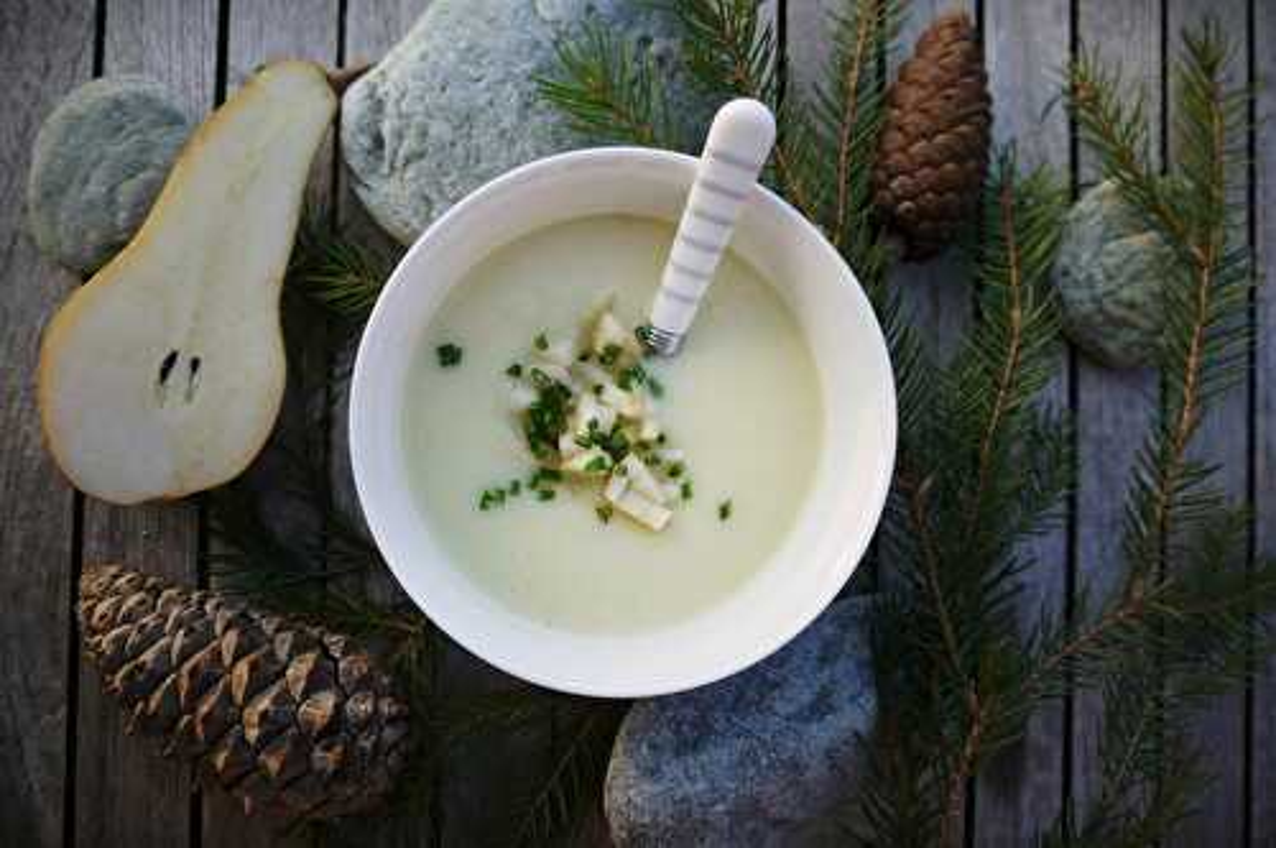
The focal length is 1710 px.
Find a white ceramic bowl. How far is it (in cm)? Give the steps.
Position in the image: (815, 522)
Edge pixels: (381, 297), (861, 552)
Size in pixels = sqrt((861 - 381)**2 + (552 - 297)**2) = 544 px
Real size ~ 14.3 cm
Distance from the camera = focal length * real size / size in pixels = 1710 * 14.3 / 544 = 45.0 cm
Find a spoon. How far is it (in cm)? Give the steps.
Position in the image: (710, 218)
Edge pixels: (657, 351), (756, 100)
Size in pixels = sqrt((756 - 657)**2 + (351 - 100)**2) = 270 px
Real size ~ 6.6 cm
Distance from the camera = focal length * real size / size in pixels = 1710 * 6.6 / 270 = 41.8 cm
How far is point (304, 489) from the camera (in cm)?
51.3
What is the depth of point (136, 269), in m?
0.481
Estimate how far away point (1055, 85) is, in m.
0.539
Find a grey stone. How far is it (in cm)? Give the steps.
Position in the image: (100, 167)
Edge pixels: (54, 259), (149, 80)
Size in pixels = sqrt((149 - 54)**2 + (259 - 80)**2) = 203 px
Real size ~ 5.9 cm
Distance from the camera = focal length * real size / size in pixels = 1710 * 5.9 / 203 = 49.7 cm
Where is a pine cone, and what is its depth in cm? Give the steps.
Position in the image: (246, 696)
Edge pixels: (80, 601), (394, 777)
Size in pixels = sqrt((394 - 80)**2 + (777 - 601)**2) = 360 px
Real size ~ 9.9 cm
Distance from the camera = focal length * real size / size in pixels = 1710 * 9.9 / 360 = 47.0 cm
